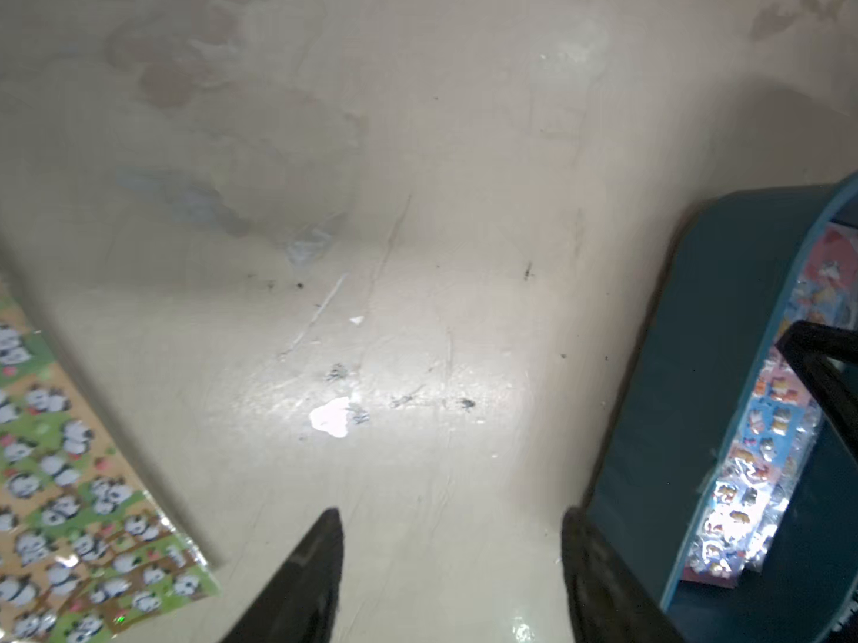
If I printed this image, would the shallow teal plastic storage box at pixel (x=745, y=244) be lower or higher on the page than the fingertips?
The shallow teal plastic storage box at pixel (x=745, y=244) is higher in the image.
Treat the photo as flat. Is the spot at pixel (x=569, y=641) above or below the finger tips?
In the photo, the spot at pixel (x=569, y=641) is below the finger tips.
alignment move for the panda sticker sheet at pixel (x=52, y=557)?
Translate 0.15m left and 0.06m down.
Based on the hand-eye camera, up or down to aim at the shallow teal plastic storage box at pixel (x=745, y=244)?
Up, in its own frame.
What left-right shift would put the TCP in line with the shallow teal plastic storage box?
0.13m right, roughly.
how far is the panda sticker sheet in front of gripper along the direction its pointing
0.03m or so.
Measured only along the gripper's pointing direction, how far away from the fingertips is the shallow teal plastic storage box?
0.10m along the approach axis.
